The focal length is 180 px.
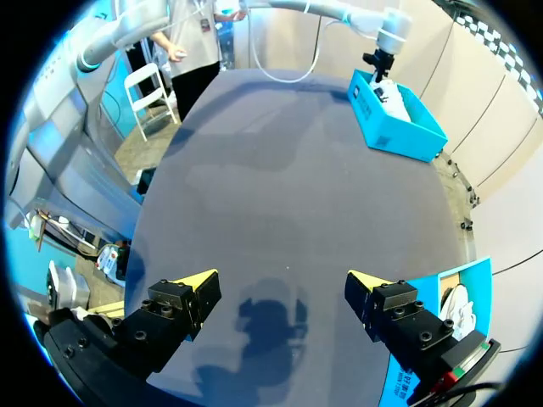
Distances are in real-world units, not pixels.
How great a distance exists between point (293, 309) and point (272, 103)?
25.33 inches

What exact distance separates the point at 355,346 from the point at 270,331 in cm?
18.3

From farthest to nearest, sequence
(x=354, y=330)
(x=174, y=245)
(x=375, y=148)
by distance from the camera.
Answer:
1. (x=375, y=148)
2. (x=174, y=245)
3. (x=354, y=330)

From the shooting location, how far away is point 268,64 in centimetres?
159.3

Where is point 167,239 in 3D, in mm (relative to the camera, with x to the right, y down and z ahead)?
(-268, 71, 347)

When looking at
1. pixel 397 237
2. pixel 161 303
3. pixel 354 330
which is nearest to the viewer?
pixel 161 303

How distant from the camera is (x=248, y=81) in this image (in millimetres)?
663

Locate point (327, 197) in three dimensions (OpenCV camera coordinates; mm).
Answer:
(103, -27, 415)

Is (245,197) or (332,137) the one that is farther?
(332,137)

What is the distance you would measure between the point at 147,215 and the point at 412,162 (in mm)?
844

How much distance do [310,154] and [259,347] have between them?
47.8 centimetres

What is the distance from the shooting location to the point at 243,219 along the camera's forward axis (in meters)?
0.380

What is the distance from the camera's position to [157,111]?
1.811 metres

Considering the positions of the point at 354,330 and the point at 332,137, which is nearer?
the point at 354,330

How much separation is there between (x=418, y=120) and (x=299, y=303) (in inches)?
31.74

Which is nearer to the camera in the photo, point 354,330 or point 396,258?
point 354,330

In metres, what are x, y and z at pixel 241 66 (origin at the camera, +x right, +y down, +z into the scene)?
(-0.532, -1.798, 1.687)

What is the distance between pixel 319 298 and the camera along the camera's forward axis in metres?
0.316

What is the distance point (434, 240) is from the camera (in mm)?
377

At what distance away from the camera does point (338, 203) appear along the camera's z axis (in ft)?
1.341

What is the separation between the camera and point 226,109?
1.814 feet

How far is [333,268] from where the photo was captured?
34.3 centimetres

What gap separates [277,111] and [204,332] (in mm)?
665
